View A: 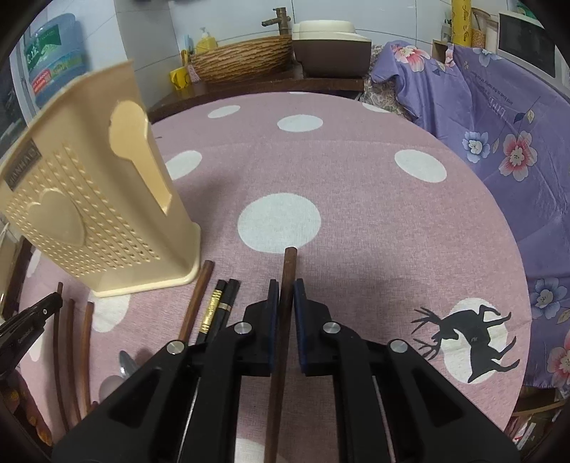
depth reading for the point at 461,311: 11cm
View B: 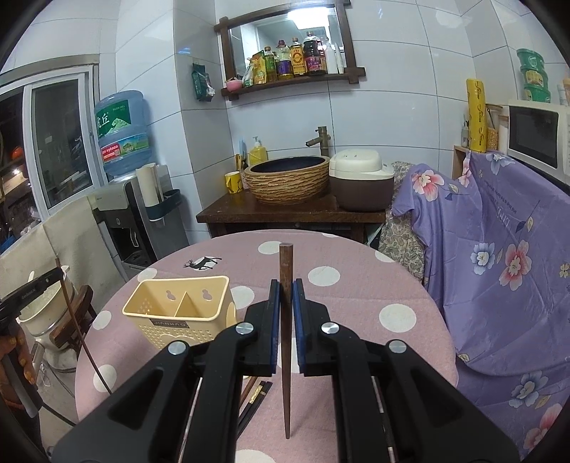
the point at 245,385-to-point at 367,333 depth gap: 6cm
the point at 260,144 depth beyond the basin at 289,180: 35cm
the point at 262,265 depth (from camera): 54cm
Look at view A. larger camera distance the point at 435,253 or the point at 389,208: the point at 389,208
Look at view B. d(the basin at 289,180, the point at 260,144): 48cm
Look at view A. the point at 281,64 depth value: 59cm
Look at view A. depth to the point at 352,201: 19cm
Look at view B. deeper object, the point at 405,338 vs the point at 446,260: the point at 446,260
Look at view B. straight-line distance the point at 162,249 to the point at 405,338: 102cm
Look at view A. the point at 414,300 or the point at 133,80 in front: the point at 133,80
